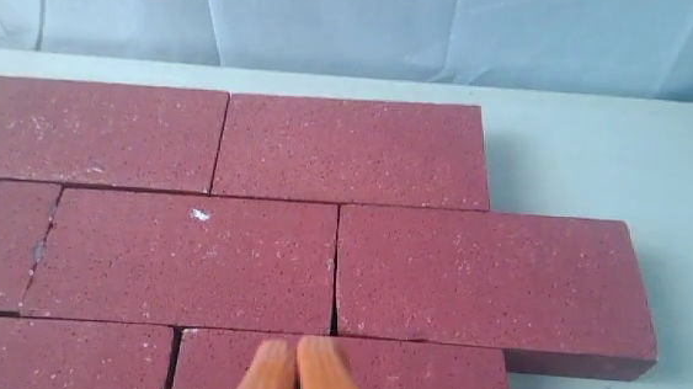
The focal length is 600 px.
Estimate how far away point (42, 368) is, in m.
0.45
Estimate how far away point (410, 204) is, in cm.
51.7
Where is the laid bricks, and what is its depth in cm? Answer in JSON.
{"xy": [187, 262], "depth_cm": 49.1}
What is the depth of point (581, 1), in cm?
57.2
